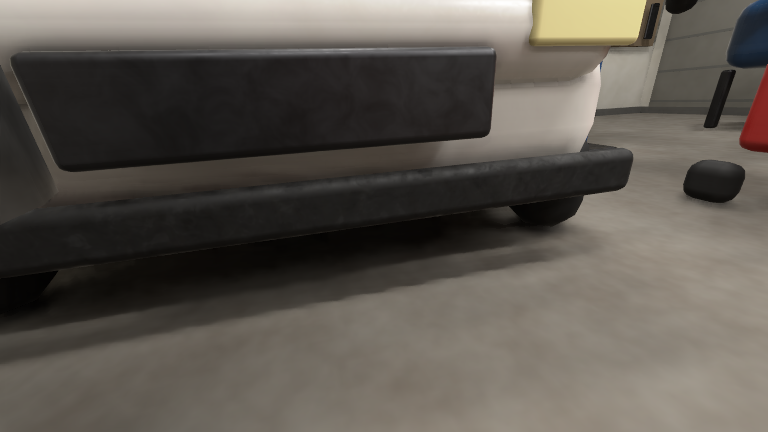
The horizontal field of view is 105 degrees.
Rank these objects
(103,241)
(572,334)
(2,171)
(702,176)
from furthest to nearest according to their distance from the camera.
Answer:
(702,176)
(572,334)
(103,241)
(2,171)

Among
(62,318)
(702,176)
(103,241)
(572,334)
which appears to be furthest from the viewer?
(702,176)

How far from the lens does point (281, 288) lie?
85.2cm

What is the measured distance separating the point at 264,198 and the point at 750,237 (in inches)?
60.36

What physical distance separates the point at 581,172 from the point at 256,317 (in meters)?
0.897

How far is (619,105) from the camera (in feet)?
19.695

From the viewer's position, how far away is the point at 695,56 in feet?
16.680

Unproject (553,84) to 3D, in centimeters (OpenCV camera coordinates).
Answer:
(42.3, -32.8, 74.2)

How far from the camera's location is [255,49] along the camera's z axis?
50.0 centimetres

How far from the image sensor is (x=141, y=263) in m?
1.032

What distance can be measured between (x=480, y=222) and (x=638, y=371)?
72.9 cm

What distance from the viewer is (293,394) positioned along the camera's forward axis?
21.23 inches

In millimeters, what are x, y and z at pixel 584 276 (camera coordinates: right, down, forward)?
(565, 170, 838)

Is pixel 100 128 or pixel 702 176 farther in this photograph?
pixel 702 176

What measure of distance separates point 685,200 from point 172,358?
6.533 ft

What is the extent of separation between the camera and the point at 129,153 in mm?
495

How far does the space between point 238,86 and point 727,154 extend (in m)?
3.236

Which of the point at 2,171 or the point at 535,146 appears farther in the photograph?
the point at 535,146

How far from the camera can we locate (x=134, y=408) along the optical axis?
0.528 metres

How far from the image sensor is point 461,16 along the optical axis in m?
0.570

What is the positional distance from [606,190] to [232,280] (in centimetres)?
110.0

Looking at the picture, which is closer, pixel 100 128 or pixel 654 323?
pixel 100 128

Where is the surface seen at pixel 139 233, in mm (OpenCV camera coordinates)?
(-452, 32, 550)
